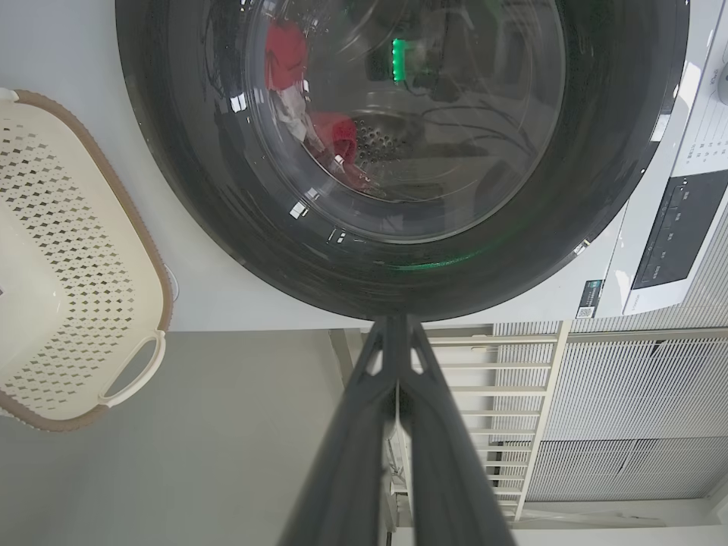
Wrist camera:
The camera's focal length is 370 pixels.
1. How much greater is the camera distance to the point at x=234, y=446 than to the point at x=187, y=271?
Approx. 368 mm
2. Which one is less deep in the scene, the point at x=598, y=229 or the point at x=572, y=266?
The point at x=598, y=229
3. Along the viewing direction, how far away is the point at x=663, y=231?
Approx. 396 mm
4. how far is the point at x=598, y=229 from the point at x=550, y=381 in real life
Approx. 1360 mm
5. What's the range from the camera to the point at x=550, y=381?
Approx. 1484 mm
